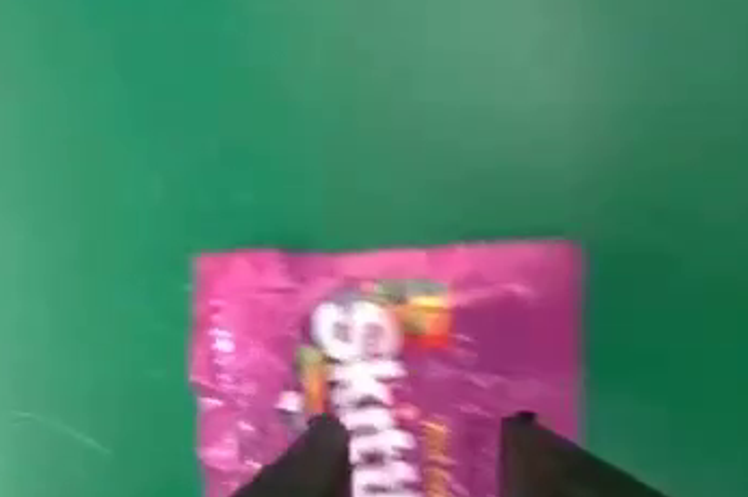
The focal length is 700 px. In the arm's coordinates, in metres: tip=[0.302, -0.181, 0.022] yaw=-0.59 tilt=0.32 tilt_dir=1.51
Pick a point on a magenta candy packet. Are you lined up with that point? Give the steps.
Magenta candy packet: at (390, 415)
Spot straight below the gripper: (434, 427)
Offset right in the picture ≈ -0.008 m
Offset up in the picture ≈ 0.001 m
Picture right, in the arm's axes = (cos(yaw), sin(yaw)) = (cos(-0.59), sin(-0.59)) = (0.831, -0.556)
Picture up, in the arm's axes = (-sin(yaw), cos(yaw)) = (0.556, 0.831)
Move = offset right * picture right + offset up * picture up = -0.008 * (0.831, -0.556) + 0.001 * (0.556, 0.831) = (-0.006, 0.005) m
Target = tip + move = (0.302, -0.181) + (-0.006, 0.005) = (0.296, -0.176) m
Distance to move = sqrt((-0.006)^2 + 0.005^2) = 0.008 m
Lined up (within 0.02 m)? 0.008 < 0.02, so yes
